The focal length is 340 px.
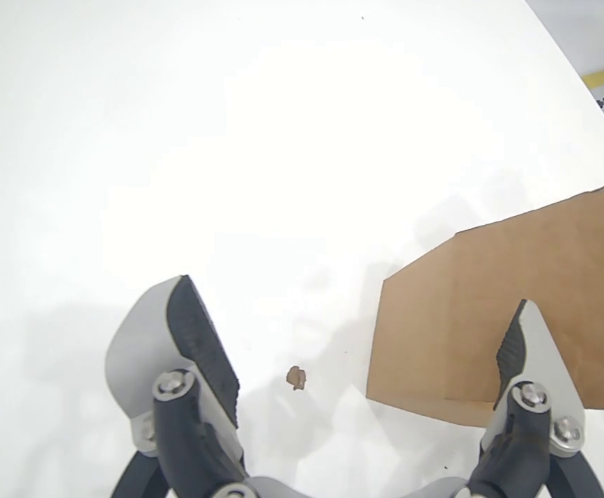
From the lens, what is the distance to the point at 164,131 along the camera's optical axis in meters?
0.223

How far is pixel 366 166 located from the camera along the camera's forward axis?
0.263 metres

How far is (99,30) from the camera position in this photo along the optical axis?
235 mm

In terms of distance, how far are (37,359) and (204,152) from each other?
0.466 feet

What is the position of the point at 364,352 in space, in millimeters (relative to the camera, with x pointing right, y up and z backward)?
(40, -66, -205)

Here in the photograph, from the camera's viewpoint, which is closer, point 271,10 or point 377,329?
point 377,329

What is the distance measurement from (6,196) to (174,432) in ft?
0.575

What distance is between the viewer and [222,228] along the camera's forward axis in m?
0.211

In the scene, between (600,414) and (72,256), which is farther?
(600,414)

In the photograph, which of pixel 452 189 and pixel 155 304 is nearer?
pixel 155 304

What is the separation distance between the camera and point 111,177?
0.667ft

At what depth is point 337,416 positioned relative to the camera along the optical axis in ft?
0.609

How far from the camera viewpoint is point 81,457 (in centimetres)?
15.1

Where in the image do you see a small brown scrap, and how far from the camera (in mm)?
(297, 377), 189 mm

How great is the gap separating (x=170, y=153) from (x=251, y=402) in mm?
154

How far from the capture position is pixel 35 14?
225 millimetres

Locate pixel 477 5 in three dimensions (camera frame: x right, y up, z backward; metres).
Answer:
(0.220, 0.313, -0.414)

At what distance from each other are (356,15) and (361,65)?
63 mm
